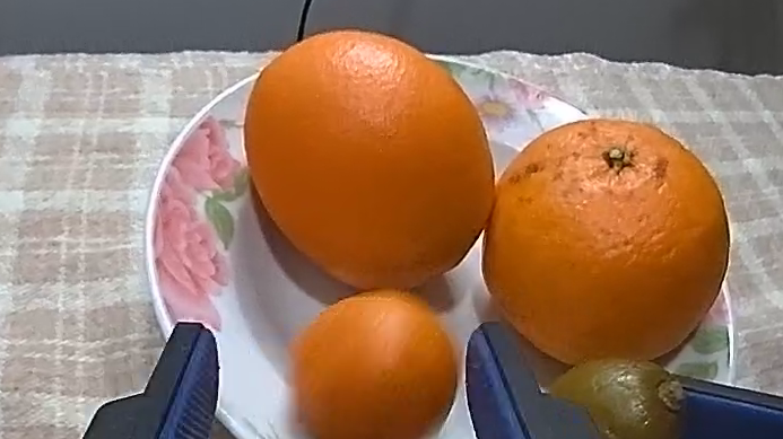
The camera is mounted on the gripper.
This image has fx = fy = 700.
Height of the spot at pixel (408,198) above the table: 50 mm.
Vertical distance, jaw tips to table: 60 mm.
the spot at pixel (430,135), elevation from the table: 62 mm.
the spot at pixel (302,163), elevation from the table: 49 mm.
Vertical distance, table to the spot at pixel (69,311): 0 mm.
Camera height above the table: 172 mm.
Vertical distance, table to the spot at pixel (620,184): 66 mm.
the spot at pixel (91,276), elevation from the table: 0 mm.
